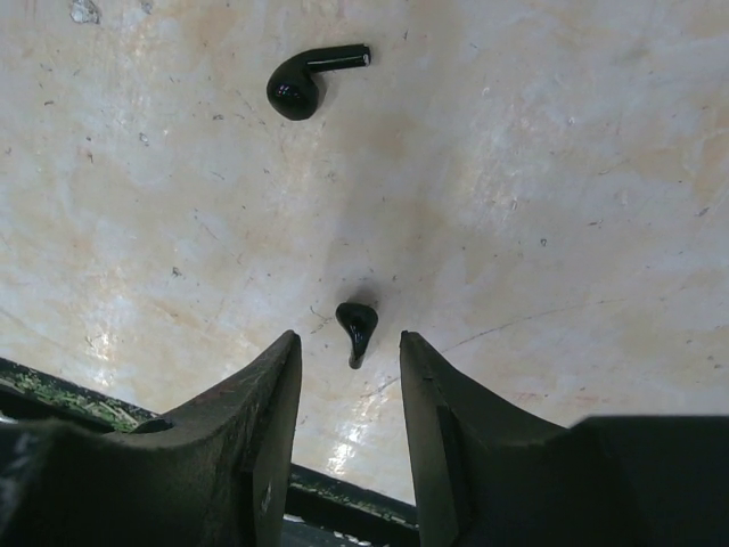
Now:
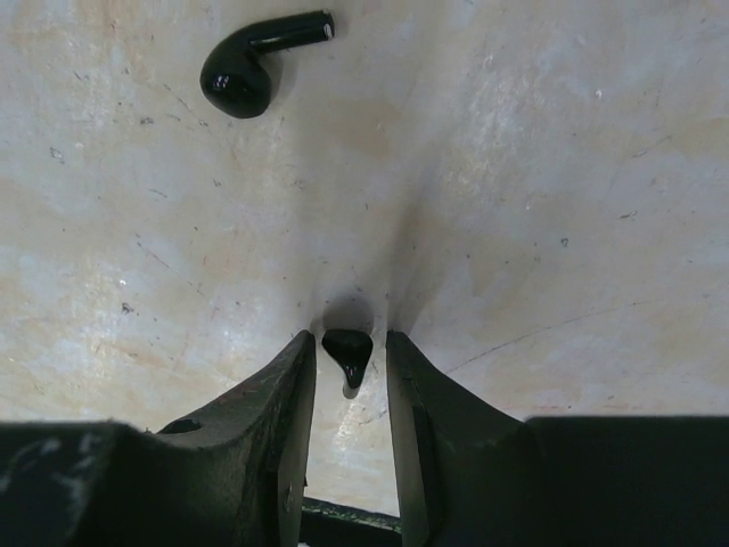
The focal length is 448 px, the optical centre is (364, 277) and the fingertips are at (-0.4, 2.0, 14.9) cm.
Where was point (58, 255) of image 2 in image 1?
[128, 222]
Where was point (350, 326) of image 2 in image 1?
[360, 302]
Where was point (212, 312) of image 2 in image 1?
[246, 281]
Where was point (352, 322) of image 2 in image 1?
[363, 298]
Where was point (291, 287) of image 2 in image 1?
[314, 264]
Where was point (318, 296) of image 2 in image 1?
[336, 274]
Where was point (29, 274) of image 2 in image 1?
[101, 236]
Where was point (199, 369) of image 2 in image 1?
[228, 333]
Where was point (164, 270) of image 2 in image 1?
[212, 241]
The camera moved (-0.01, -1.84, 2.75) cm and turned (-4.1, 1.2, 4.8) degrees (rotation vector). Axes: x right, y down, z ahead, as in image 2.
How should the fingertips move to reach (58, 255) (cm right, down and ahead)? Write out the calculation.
In image 1: (128, 222)
Lens distortion: small
Without the rotation = (128, 222) rotated by (4.1, -1.2, -4.8) degrees = (108, 209)
Parallax in x = 108 - 58 = 50 px
Pixels from centre = 108 - 364 = -256 px
Depth = (focal length · move right - pixels from centre · move ahead) / parallax = (448 · (-0.01) - (-256) · 2.75) / 50 = (-4.48 - (-704)) / 50 = 699.52 / 50 = 14.0 cm
Right of the camera = (x - centre x) · depth / focal length = (58 - 364) · 14.0 / 448 = -9.6 cm
Down from the camera = (y - centre y) · depth / focal length = (255 - 277) · 14.0 / 448 = -0.7 cm
From the fingertips = (right, down, depth) - fingertips = (-9.6, -0.7, 14.0) - (-0.4, 2.0, 14.9) = (-9.2, -2.7, -0.9) cm
Would the fingertips close on that exact spot? no
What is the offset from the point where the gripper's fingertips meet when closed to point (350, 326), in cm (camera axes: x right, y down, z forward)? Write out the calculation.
In image 1: (360, 302)
Lens distortion: small
Without the rotation = (360, 302) rotated by (4.1, -1.2, -4.8) degrees = (351, 271)
Parallax in y = 271 - 326 = -55 px
Pixels from centre = 271 - 277 = -6 px
Depth = (focal length · move down - pixels from centre · move ahead) / parallax = (448 · (-1.84) - (-6) · 2.75) / (-55) = (-824.32 - (-16.5)) / (-55) = -807.82 / (-55) = 14.7 cm
Right of the camera = (x - centre x) · depth / focal length = (350 - 364) · 14.7 / 448 = -0.5 cm
Down from the camera = (y - centre y) · depth / focal length = (326 - 277) · 14.7 / 448 = 1.6 cm
From the fingertips = (right, down, depth) - fingertips = (-0.5, 1.6, 14.7) - (-0.4, 2.0, 14.9) = (-0.1, -0.4, -0.2) cm
Would the fingertips close on that exact spot? yes
